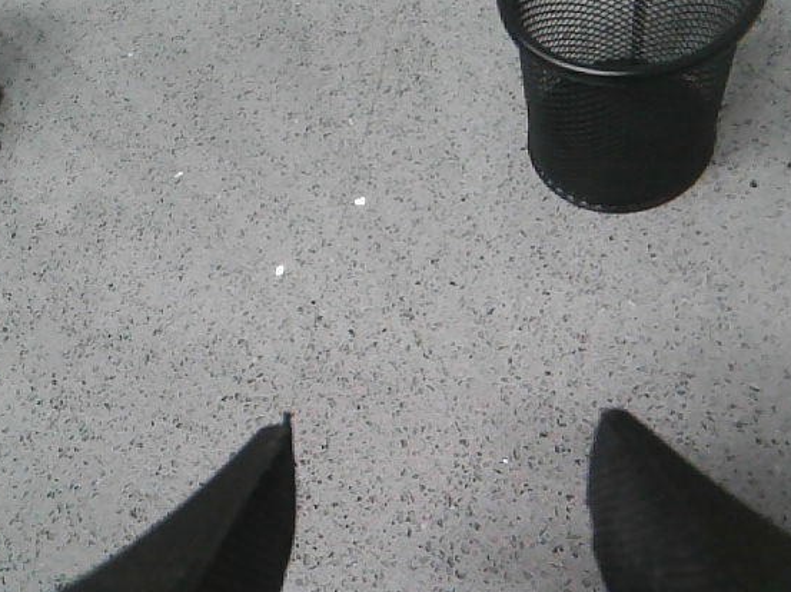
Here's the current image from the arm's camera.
[request] Which way should the end effector shift to line up with the bucket near <632, 110>, left or right?
[reply] right
[request] In the approach direction, what's the distance between the fingertips and the bucket near <632, 110>?
[reply] approx. 147 millimeters
